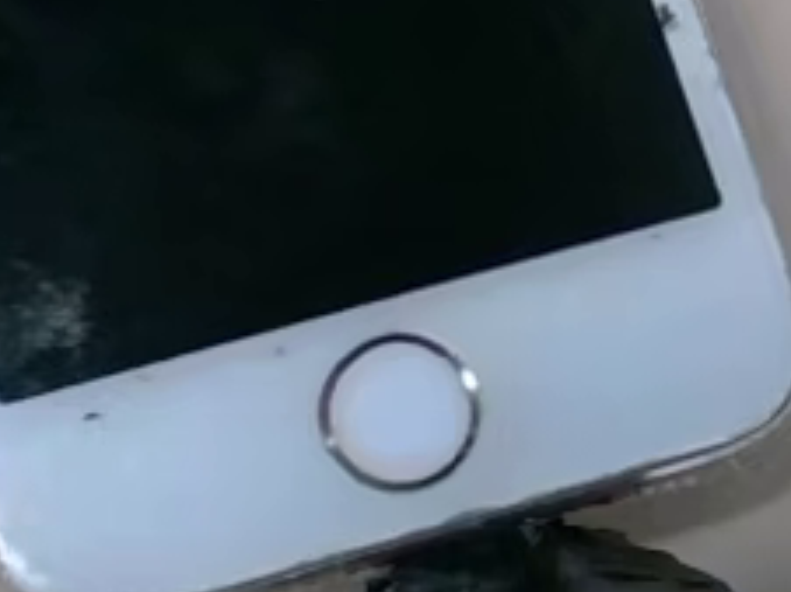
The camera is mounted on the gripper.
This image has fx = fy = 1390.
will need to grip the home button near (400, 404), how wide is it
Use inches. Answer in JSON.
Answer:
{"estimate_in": 0.4}
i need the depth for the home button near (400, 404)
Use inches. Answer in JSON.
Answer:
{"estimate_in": 3.7}
